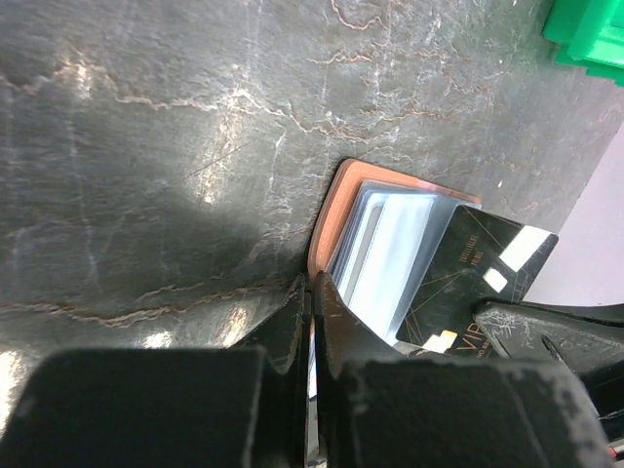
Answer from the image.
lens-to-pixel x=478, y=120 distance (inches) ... 8.0
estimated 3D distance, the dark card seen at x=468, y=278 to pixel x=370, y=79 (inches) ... 4.7
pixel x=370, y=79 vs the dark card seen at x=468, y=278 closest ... pixel x=370, y=79
